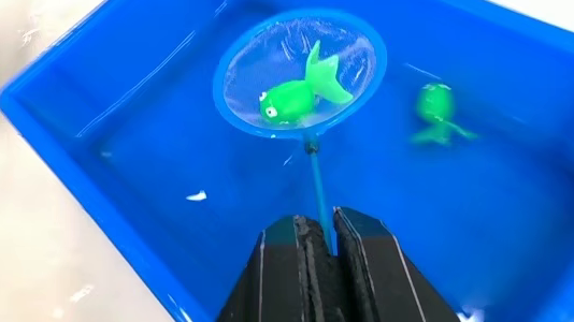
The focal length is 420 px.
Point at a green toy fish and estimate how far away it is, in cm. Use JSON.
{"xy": [434, 104], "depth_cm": 21.9}
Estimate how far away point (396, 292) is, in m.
0.063
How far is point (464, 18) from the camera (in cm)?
19.4
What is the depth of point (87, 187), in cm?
20.5
